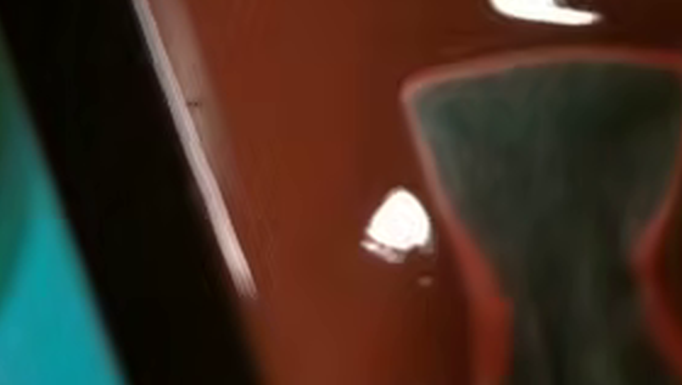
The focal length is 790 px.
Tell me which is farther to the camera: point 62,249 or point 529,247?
point 62,249

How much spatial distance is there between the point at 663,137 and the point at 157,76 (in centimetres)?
11.0

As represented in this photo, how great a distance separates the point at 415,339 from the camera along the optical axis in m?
0.18

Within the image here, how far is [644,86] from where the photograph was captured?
13.2 cm

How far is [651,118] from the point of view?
0.435 ft

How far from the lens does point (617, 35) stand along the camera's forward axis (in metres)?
0.16

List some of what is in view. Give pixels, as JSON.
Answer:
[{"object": "dark green hourglass sponge", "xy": [571, 288]}]

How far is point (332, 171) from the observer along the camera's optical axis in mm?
179

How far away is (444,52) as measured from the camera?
0.17m

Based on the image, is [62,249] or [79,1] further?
[62,249]

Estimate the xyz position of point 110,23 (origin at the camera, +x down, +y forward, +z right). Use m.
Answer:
(-0.036, 0.174, -0.048)

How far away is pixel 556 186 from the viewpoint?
0.14 metres

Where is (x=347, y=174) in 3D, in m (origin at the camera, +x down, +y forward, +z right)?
(-0.004, 0.178, 0.002)

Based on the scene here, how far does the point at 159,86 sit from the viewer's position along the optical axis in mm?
183

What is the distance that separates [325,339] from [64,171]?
71mm

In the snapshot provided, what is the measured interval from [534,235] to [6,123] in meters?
0.13

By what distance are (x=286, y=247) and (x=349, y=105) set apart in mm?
36

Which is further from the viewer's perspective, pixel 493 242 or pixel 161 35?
pixel 161 35
